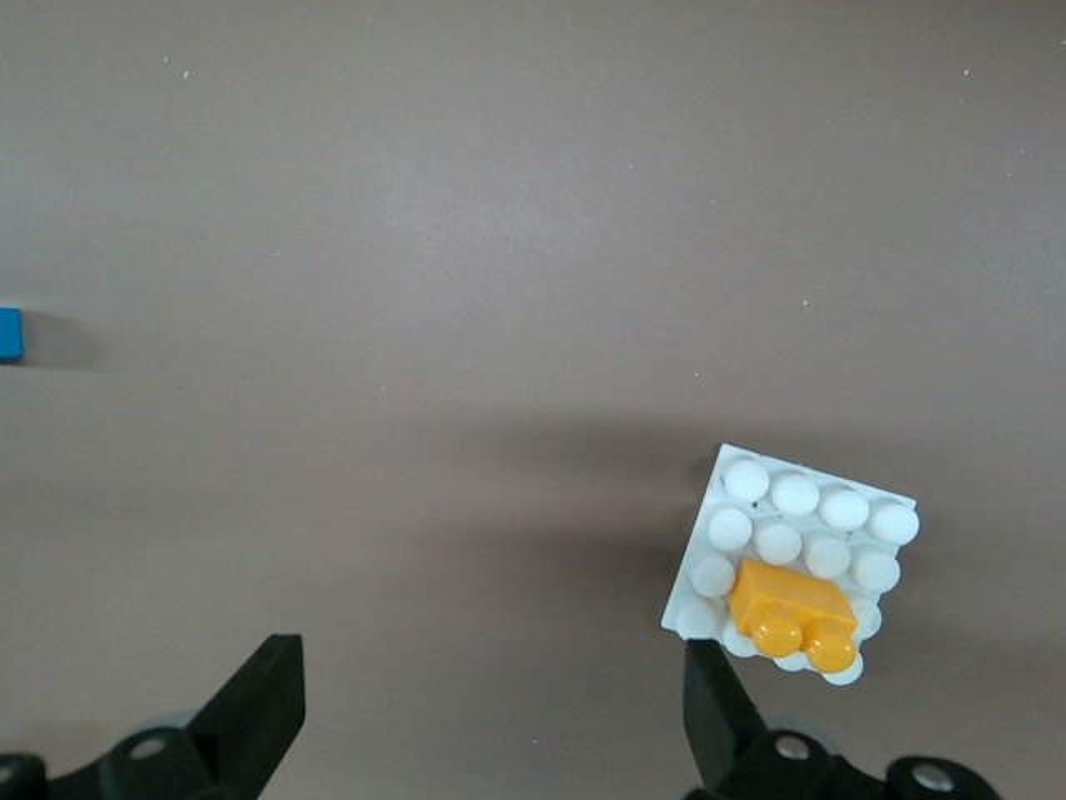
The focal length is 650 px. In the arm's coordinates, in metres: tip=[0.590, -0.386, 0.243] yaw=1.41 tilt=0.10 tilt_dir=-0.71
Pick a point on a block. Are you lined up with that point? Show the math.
Block: pixel (795, 609)
Spot straight below the gripper: (542, 436)
Gap right in the image ~ 0.145 m
Gap up in the image ~ -0.090 m
Image right, in the arm's axes = (cos(yaw), sin(yaw)) = (cos(1.41), sin(1.41)) = (0.160, 0.987)
Image up, in the arm's axes = (-sin(yaw), cos(yaw)) = (-0.987, 0.160)
Move = gap right * image right + gap up * image up = 0.145 * (0.160, 0.987) + (-0.090) * (-0.987, 0.160) = (0.112, 0.129) m
New position = tip + move = (0.590, -0.386) + (0.112, 0.129) = (0.702, -0.257) m
Distance to move = sqrt(0.112**2 + 0.129**2) = 0.171 m
Lined up (within 0.02 m)? 0.171 >= 0.02, so no
